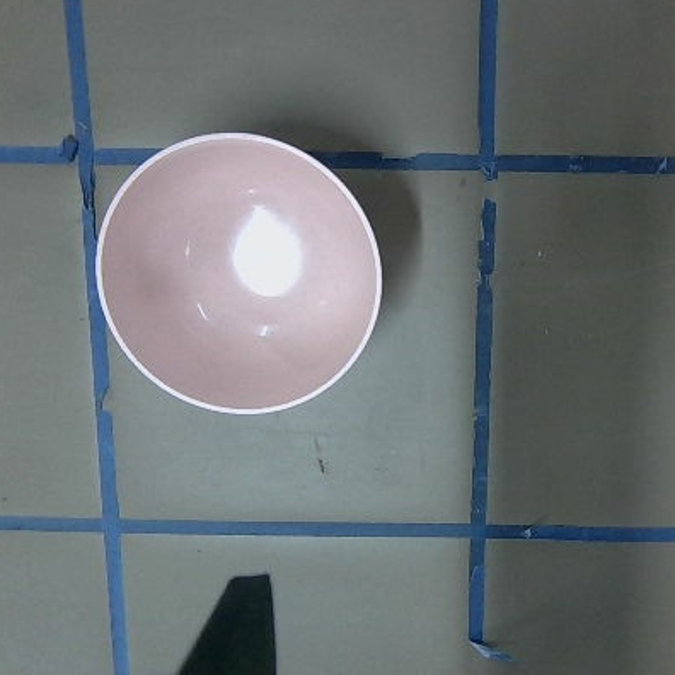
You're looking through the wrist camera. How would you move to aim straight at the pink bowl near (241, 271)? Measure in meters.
left 0.138 meters; up 0.046 meters

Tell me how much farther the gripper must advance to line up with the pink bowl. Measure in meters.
about 0.325 meters

